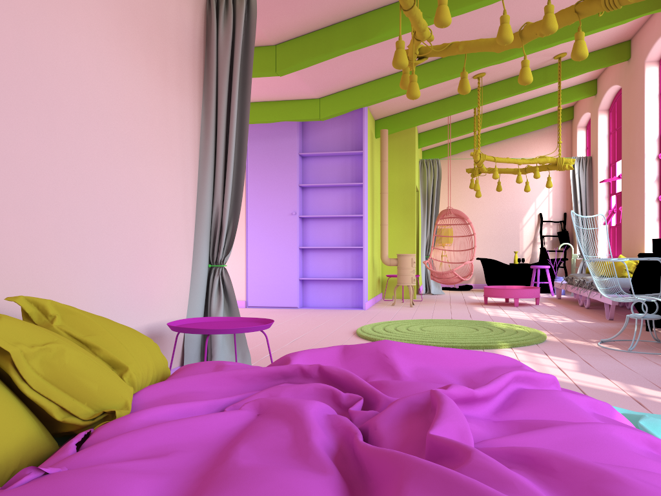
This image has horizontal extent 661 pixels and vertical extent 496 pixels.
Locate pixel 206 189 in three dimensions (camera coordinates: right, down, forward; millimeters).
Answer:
(-860, -452, 3981)

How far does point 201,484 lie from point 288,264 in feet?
24.6

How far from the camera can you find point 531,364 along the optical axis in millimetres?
4326

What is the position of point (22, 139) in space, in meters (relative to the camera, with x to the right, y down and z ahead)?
(-1.26, -0.47, 2.34)

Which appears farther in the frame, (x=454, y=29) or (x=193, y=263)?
(x=454, y=29)

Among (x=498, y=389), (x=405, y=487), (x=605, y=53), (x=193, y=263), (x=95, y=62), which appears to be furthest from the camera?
(x=605, y=53)

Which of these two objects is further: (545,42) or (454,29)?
(545,42)

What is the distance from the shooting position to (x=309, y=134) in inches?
347

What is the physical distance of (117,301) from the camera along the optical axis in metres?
3.01

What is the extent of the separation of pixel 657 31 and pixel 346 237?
201 inches

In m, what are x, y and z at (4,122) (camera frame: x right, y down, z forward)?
(-1.28, -0.52, 2.25)

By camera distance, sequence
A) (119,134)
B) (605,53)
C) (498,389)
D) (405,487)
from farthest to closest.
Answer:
(605,53)
(119,134)
(498,389)
(405,487)

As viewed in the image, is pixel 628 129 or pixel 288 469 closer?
pixel 288 469

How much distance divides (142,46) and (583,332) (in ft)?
16.6

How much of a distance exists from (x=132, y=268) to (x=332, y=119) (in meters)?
6.10

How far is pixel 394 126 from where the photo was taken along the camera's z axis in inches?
376

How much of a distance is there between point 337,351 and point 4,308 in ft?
4.33

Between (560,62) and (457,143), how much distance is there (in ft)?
15.4

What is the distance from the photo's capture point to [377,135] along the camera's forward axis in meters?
9.62

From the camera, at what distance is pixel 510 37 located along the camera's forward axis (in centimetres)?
340

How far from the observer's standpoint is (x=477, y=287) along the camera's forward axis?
13.4 meters

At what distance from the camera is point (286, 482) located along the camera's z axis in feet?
3.54

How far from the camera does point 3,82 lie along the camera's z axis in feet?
7.36
